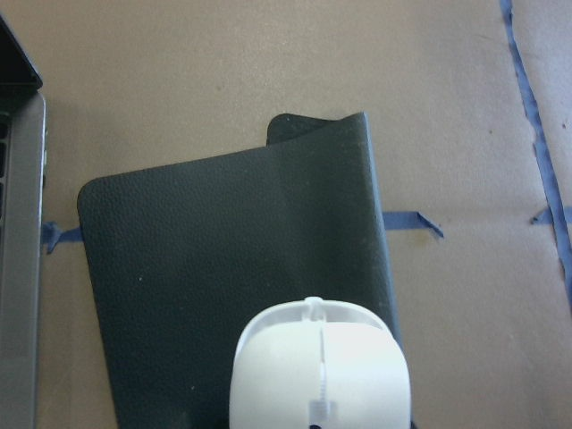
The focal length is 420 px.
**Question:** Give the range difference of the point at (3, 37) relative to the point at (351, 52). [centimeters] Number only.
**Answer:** -9

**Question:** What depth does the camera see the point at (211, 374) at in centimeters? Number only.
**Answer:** 18

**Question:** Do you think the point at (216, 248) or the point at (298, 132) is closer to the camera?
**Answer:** point at (216, 248)

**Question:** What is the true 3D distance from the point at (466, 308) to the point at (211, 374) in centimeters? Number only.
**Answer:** 13

